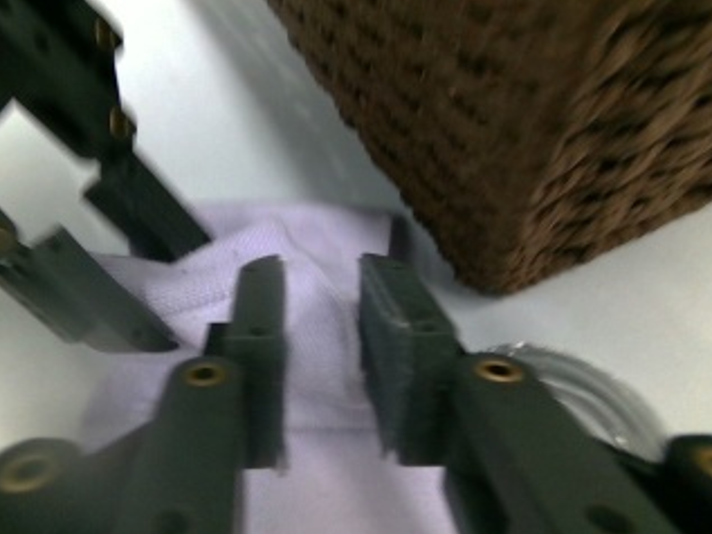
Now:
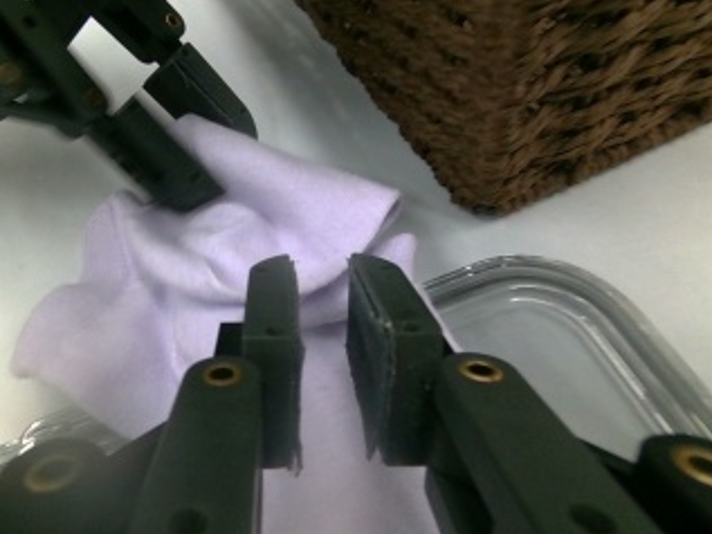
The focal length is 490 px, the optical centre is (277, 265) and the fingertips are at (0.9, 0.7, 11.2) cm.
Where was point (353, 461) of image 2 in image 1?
out of view
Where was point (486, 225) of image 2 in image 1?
[491, 304]
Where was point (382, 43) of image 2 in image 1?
[385, 107]
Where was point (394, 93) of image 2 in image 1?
[396, 160]
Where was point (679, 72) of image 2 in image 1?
[696, 160]
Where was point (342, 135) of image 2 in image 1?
[340, 194]
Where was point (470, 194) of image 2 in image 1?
[476, 276]
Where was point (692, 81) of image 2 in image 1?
[708, 166]
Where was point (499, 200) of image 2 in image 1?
[506, 285]
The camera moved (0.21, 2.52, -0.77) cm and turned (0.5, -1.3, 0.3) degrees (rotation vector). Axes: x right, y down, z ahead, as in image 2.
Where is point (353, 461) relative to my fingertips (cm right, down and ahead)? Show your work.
In image 1: out of view, so can't triangulate
Estimated depth ≈ 12.3 cm
Right of the camera = (x - centre x) × depth / focal length = (353 - 277) × 12.3 / 490 = 1.9 cm
Down from the camera = (y - centre y) × depth / focal length = (461 - 265) × 12.3 / 490 = 4.9 cm
From the fingertips = (right, down, depth) - fingertips = (1.9, 4.9, 12.3) - (0.9, 0.7, 11.2) = (1.0, 4.2, 1.1) cm
Would closing now pinch that exact spot? no
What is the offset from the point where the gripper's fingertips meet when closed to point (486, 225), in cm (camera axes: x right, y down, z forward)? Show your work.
In image 1: (491, 304)
Lens distortion: small
Without the rotation = (491, 304) rotated by (-0.5, 1.3, -0.3) degrees = (505, 308)
Shift in y = 308 - 225 = 83 px
Pixels from centre = 308 - 265 = 43 px
Depth = (focal length × move down - pixels from centre × move ahead) / shift = (490 × 2.52 - 43 × (-0.77)) / 83 = (1234.8 - (-33.11)) / 83 = 1267.91 / 83 = 15.3 cm
Right of the camera = (x - centre x) × depth / focal length = (486 - 277) × 15.3 / 490 = 6.5 cm
Down from the camera = (y - centre y) × depth / focal length = (225 - 265) × 15.3 / 490 = -1.2 cm
From the fingertips = (right, down, depth) - fingertips = (6.5, -1.2, 15.3) - (0.9, 0.7, 11.2) = (5.6, -1.9, 4.1) cm
Would closing now pinch that exact spot? no
